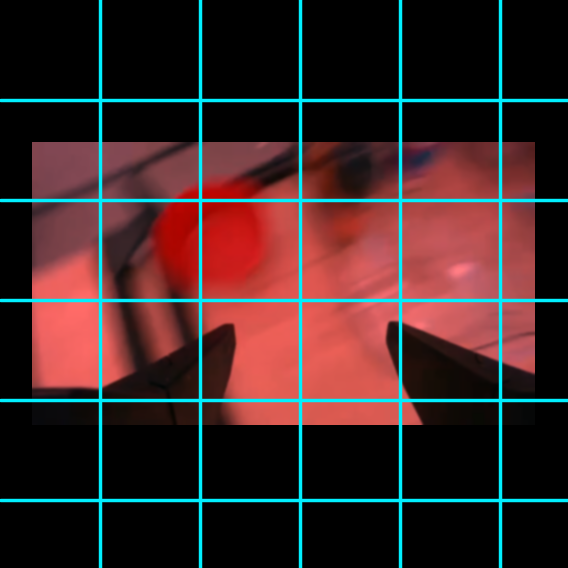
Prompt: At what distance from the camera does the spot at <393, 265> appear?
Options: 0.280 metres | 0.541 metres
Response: 0.280 metres

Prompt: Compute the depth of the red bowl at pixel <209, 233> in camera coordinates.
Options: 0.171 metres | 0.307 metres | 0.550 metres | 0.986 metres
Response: 0.307 metres

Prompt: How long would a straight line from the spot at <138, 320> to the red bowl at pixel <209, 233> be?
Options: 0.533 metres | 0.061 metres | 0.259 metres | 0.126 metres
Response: 0.126 metres

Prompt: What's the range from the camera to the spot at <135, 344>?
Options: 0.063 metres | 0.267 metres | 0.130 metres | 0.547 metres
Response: 0.267 metres

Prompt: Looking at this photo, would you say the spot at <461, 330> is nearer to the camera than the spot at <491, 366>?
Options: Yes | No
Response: No

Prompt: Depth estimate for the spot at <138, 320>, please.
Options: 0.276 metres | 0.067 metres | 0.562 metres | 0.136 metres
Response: 0.276 metres

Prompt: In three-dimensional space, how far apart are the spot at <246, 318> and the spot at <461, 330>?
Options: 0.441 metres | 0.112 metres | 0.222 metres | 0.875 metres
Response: 0.222 metres

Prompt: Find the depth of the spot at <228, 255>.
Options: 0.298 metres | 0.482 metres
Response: 0.298 metres

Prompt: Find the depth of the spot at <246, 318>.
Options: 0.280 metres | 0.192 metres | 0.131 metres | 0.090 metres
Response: 0.280 metres

